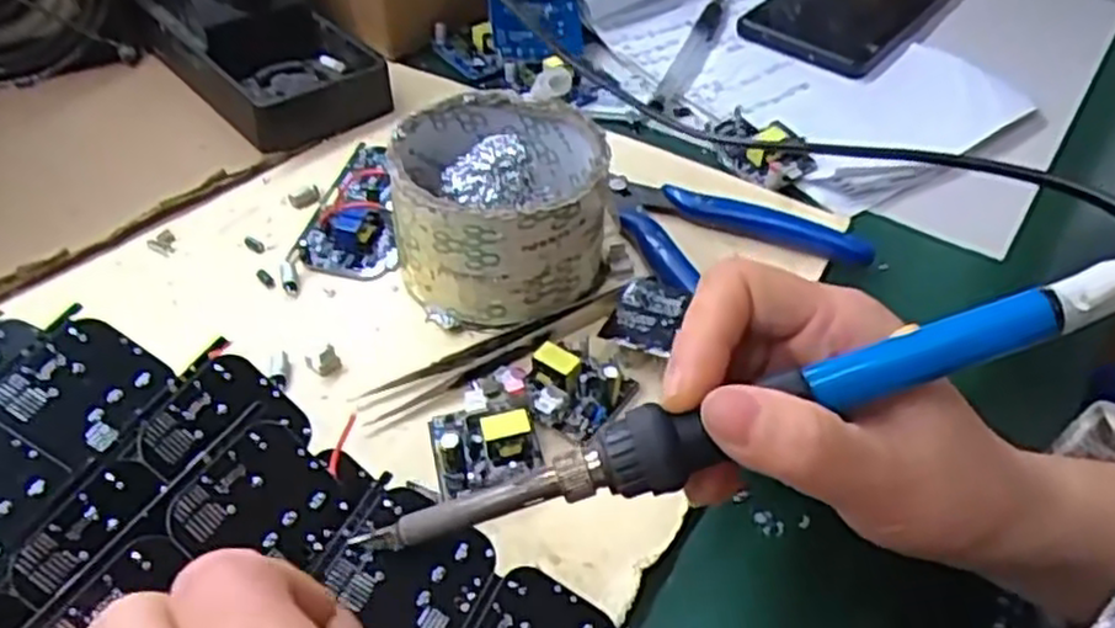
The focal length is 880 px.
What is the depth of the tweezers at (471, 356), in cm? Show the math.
Edge pixels: (353, 411), (624, 287)
Physical span parallel to the image plane ~ 11.0 cm
Apparent span = sqrt((624 - 353)**2 + (411 - 287)**2) = 298 px
Depth = focal length * physical span / apparent span = 880 * 11.0 / 298 = 32.5 cm
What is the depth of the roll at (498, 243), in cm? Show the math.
Edge pixels: (498, 89), (498, 326)
Physical span parallel to the image plane ~ 9.2 cm
Apparent span = 326 - 89 = 237 px
Depth = focal length * physical span / apparent span = 880 * 9.2 / 237 = 34.2 cm
